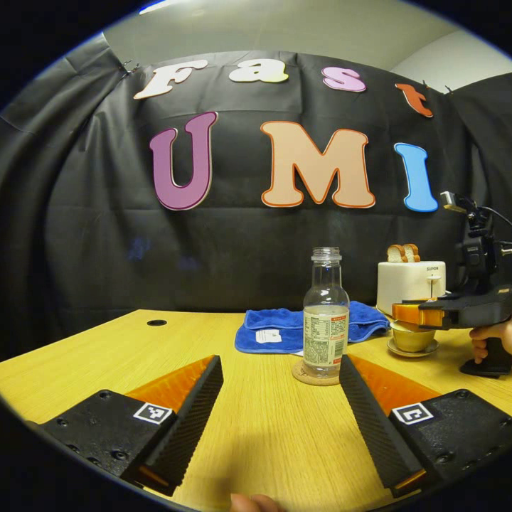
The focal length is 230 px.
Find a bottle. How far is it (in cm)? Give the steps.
Pixel: (325, 316)
Edges: (303, 312), (349, 320)
Size in the image = √((349 − 303)² + (320 − 312)²) = 47 px
Real size ≈ 5.8 cm
Depth = focal length × real size / size in the image = 230 × 5.8 / 47 = 28.4 cm
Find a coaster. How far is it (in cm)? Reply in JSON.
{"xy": [315, 375], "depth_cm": 27.0}
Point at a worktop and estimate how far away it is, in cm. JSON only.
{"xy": [269, 427], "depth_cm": 16.8}
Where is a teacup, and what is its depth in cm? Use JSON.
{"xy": [412, 338], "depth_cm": 28.6}
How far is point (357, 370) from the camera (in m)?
0.117
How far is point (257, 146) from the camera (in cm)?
57.9
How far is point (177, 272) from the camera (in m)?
0.606
